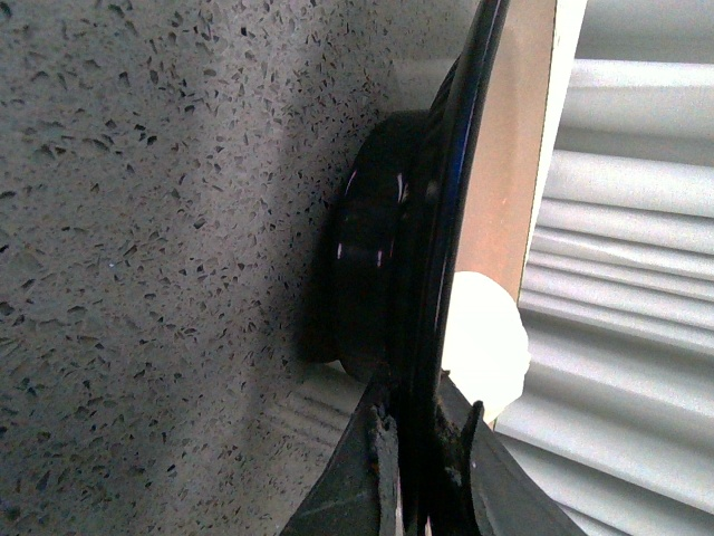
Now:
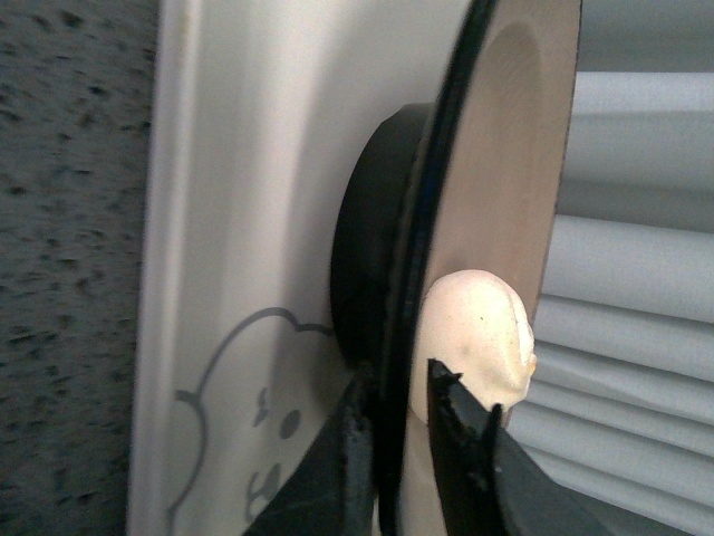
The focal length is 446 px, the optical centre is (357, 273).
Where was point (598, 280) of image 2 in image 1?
[620, 194]
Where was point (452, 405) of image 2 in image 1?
on the gripper
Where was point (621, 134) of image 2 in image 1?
[641, 103]
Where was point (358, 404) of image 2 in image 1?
on the gripper
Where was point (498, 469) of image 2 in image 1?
on the gripper
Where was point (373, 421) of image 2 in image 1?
on the gripper
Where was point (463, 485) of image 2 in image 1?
on the gripper
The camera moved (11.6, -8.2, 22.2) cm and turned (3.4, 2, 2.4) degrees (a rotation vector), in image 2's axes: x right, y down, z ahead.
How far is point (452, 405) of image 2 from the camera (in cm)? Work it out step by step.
Match in image 1: it moves with the camera, so can't triangulate
Depth ≈ 8.0 cm
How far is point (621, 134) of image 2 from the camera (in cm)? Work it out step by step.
Match in image 1: (641, 103)
Lens distortion: small
With the camera's turn undone = (641, 103) rotated by (-3.4, -2, -2.4) degrees = (608, 125)
Parallax in x = 608 - 621 = -13 px
Pixels from centre = 608 - 357 = 251 px
Depth = (focal length * move right - pixels from centre * move ahead) / parallax = (446 * 11.6 - 251 * 22.2) / (-13) = (5173.6 - 5572.2) / (-13) = -398.6 / (-13) = 30.7 cm
